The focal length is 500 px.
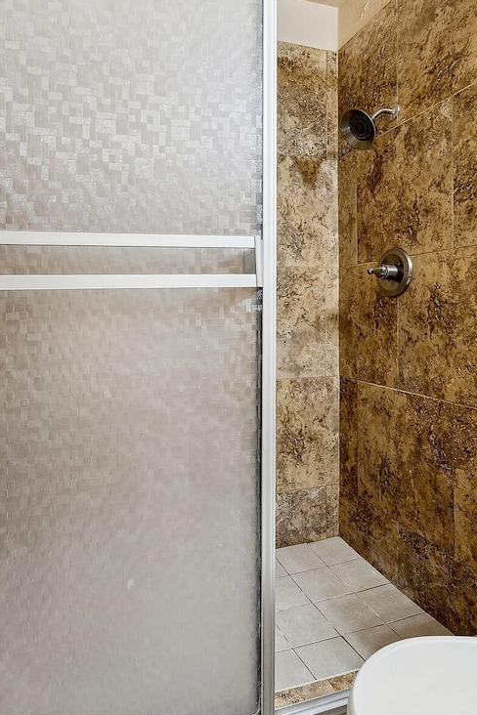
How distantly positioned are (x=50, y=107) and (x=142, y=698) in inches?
45.9

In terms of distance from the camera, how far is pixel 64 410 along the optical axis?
943 millimetres

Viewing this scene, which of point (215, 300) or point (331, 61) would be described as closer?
point (215, 300)

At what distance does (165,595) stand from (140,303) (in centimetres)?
59

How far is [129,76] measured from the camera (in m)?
0.92

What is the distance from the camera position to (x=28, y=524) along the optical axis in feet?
3.09

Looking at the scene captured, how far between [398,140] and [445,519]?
1.31 meters

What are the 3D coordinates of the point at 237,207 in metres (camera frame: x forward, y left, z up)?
(1.04, 0.00, 0.32)

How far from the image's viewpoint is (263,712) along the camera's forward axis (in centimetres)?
115

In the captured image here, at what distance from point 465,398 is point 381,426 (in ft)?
1.49

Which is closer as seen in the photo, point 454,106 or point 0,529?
point 0,529

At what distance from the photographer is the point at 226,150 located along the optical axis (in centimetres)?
101

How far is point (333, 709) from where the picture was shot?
121 cm

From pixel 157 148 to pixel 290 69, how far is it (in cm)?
139

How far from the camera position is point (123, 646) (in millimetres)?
1031

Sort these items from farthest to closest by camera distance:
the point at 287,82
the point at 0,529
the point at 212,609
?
the point at 287,82, the point at 212,609, the point at 0,529

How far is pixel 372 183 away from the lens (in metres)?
1.95

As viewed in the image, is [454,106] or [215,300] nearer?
[215,300]

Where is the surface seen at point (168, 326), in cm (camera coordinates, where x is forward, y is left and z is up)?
(100, 14, 6)

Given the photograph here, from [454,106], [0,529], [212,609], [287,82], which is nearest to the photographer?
[0,529]

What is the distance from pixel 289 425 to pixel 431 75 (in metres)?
1.40

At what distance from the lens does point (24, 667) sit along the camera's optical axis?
0.96 meters

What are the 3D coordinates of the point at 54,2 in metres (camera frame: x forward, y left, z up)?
(0.85, 0.34, 0.66)
